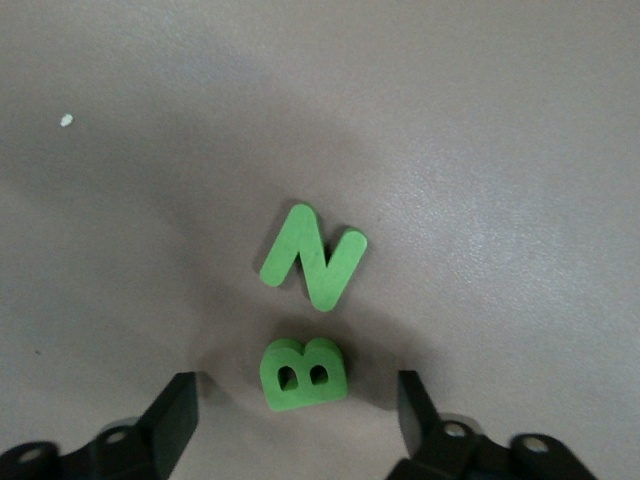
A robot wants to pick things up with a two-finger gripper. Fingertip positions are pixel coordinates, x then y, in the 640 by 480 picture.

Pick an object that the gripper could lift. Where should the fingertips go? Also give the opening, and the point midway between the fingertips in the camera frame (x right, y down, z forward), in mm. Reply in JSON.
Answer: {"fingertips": [[249, 222], [376, 286]], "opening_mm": 52, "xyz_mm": [-3, 5, 143]}

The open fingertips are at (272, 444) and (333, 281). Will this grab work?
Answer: No

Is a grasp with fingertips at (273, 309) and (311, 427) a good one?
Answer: Yes

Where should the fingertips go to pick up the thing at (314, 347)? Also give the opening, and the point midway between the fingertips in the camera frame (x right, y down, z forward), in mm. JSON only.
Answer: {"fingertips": [[236, 375], [372, 362]], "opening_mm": 53, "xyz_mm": [-7, 49, 150]}

